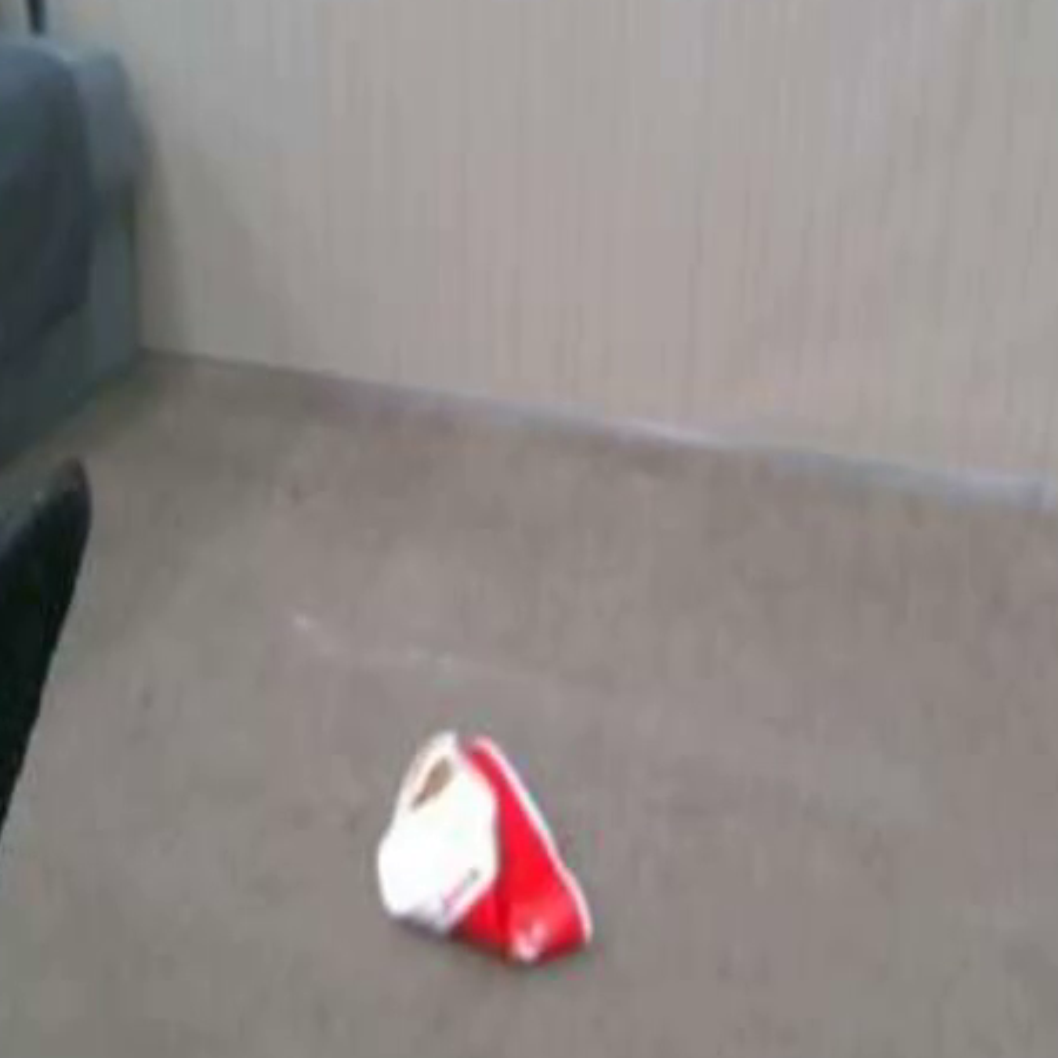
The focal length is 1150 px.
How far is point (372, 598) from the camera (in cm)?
102.1
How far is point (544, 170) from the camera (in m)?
1.256
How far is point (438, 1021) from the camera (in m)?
0.660
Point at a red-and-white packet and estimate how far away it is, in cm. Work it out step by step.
Position in the image: (480, 854)
Endpoints: (393, 810), (578, 880)
Apparent span = √((578 - 393)² + (880 - 810)²) = 198 px
Actual span ≈ 12.6 cm
Depth = focal length · actual span / apparent span = 1150 · 12.6 / 198 = 73.2 cm
